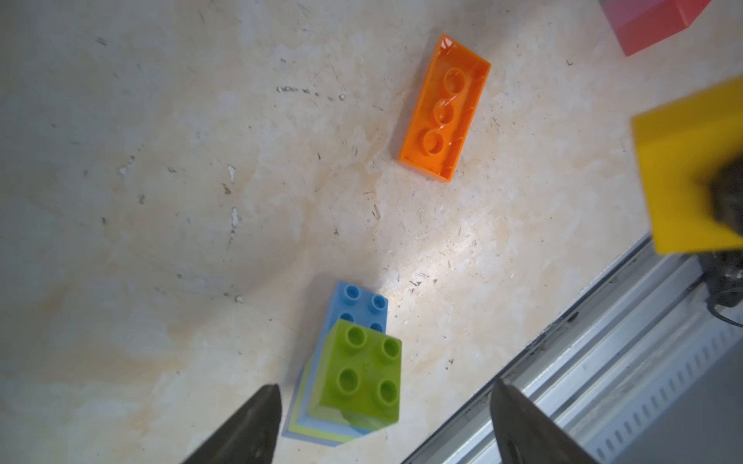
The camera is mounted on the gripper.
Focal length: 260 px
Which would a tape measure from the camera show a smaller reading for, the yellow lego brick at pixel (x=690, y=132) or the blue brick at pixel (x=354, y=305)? the yellow lego brick
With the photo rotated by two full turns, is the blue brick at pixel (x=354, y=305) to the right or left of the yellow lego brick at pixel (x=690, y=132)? left
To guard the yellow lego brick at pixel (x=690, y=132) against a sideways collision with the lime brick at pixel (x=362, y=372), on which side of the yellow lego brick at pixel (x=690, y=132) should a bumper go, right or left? left
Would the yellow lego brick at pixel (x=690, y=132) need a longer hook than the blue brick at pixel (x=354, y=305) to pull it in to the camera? no
